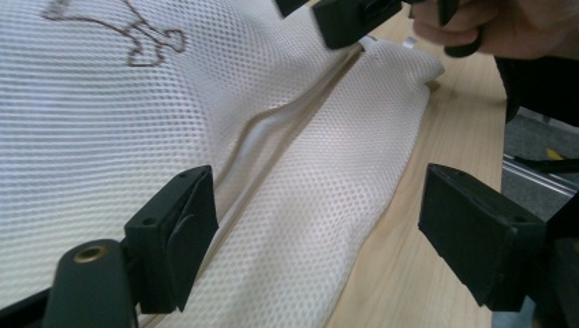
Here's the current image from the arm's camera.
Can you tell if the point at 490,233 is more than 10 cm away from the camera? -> No.
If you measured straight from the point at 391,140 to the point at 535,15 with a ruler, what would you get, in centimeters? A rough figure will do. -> Straight line: 12 cm.
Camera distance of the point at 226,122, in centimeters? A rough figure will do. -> It's about 18 cm away.
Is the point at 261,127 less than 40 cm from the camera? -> Yes.
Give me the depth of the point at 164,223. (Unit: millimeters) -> The depth is 66 mm.
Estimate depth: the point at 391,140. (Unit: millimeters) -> I'd estimate 225 mm.
